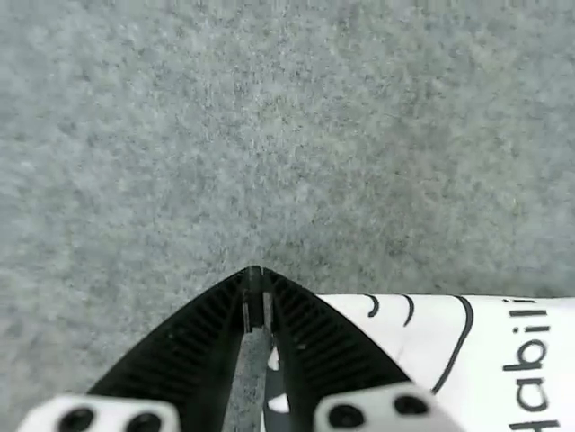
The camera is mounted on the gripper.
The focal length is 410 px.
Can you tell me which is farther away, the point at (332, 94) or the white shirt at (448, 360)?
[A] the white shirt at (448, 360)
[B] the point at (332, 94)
B
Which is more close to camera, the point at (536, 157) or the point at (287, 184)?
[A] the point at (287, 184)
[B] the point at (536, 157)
A
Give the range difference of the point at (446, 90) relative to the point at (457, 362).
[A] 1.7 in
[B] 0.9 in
A
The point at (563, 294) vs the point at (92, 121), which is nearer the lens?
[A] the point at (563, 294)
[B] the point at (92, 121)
B
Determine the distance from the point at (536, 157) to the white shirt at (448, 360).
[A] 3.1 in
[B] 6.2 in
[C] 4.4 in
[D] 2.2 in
C
